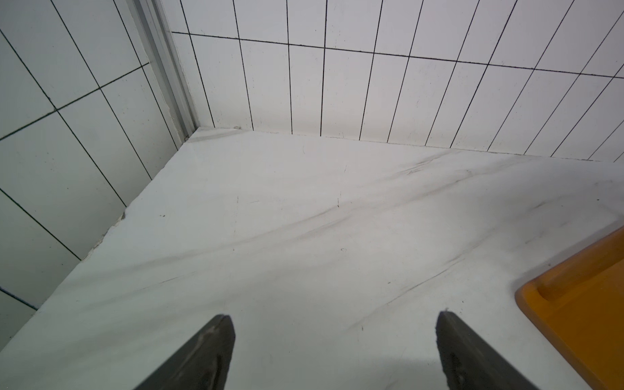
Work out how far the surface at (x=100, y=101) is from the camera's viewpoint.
34.0 cm
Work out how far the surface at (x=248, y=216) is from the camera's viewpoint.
28.9 cm
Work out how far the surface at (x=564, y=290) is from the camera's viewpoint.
20.8 cm
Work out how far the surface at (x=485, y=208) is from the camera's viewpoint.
30.7 cm
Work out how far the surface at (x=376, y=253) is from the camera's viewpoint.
25.4 cm
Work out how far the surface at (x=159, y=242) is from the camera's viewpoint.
26.2 cm
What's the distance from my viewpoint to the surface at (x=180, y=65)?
37.6 cm
